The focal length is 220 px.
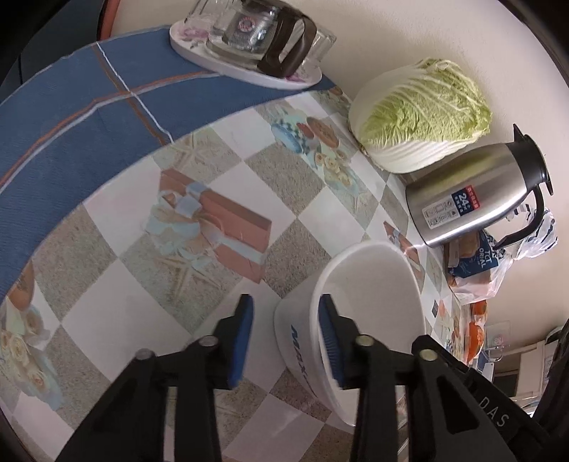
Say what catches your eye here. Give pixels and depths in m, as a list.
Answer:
- table (117, 320): 0.095 m
- white bowl (370, 302): 0.161 m

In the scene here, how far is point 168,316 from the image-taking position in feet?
0.369

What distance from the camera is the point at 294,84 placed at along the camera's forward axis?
0.786ft

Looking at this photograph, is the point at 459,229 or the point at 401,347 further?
the point at 459,229

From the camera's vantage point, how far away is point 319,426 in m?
0.133

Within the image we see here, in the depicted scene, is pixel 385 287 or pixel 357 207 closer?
pixel 385 287

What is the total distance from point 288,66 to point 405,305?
0.292m

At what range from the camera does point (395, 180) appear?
32.2 cm

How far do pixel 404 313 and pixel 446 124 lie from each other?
0.219m

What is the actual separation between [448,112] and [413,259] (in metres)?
0.206

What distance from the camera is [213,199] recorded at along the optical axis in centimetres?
15.0

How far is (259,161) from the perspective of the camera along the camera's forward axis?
18.2 cm

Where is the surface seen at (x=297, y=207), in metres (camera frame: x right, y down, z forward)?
(0.012, -0.032, 0.188)

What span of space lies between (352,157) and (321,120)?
6.6 centimetres

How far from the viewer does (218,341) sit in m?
0.079

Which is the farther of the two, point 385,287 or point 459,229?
point 459,229

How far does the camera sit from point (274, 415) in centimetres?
12.1

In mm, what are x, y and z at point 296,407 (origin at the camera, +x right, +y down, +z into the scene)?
(10, 123, 131)
